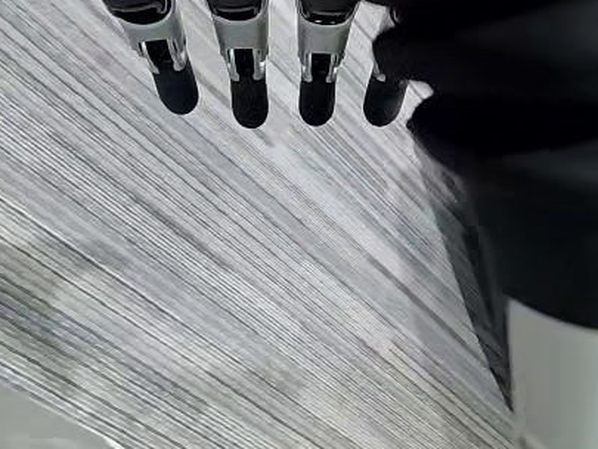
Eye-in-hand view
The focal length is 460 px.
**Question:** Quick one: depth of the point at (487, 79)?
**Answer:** 0.059 metres

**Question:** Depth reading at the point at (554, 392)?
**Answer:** 0.072 metres

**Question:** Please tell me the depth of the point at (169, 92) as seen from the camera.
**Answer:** 0.168 metres

